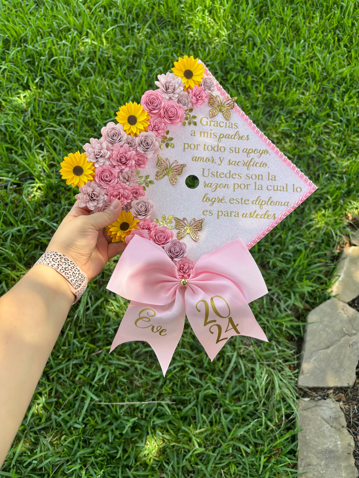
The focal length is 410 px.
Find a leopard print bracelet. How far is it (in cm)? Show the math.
Pixel: (66, 271)
Edges: (45, 252), (85, 289)
Size in pixels = sqrt((85 - 45)**2 + (289 - 252)**2) = 54 px
Real size ~ 7.3 cm
Depth = focal length * real size / size in pixels = 410 * 7.3 / 54 = 55.4 cm
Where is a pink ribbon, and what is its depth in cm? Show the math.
Pixel: (195, 300)
Edges: (107, 288), (266, 292)
Size in pixels = sqrt((266 - 107)**2 + (292 - 288)**2) = 159 px
Real size ~ 20.0 cm
Depth = focal length * real size / size in pixels = 410 * 20.0 / 159 = 51.6 cm
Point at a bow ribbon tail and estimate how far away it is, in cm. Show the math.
Pixel: (154, 327)
Edges: (116, 334), (183, 321)
Size in pixels = sqrt((183 - 116)**2 + (334 - 321)**2) = 68 px
Real size ~ 8.7 cm
Depth = focal length * real size / size in pixels = 410 * 8.7 / 68 = 52.5 cm
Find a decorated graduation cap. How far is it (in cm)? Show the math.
Pixel: (187, 209)
Edges: (180, 58), (211, 359)
Size in pixels = sqrt((211 - 180)**2 + (359 - 58)**2) = 303 px
Real size ~ 40.6 cm
Depth = focal length * real size / size in pixels = 410 * 40.6 / 303 = 54.9 cm
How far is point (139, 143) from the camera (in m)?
0.546
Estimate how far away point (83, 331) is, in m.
0.746
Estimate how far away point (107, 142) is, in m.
0.544
